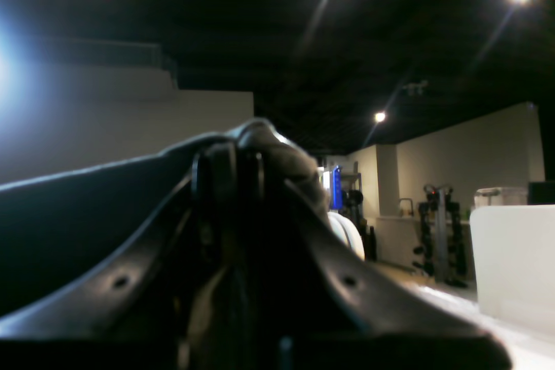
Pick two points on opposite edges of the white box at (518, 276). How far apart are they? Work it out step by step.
Actual size ≈ 45.7 cm
Edges: (518, 205), (518, 325)
Apparent size = 325 − 205 = 120 px
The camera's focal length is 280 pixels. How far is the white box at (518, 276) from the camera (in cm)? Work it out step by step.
Distance from the camera = focal length × actual size / apparent size = 280 × 45.7 / 120 = 106.6 cm
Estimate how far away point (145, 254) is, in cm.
6.7
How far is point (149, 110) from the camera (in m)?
3.800
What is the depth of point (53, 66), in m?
3.290
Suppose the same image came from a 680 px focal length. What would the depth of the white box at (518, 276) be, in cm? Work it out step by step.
Distance from the camera = focal length × actual size / apparent size = 680 × 45.7 / 120 = 259.0 cm
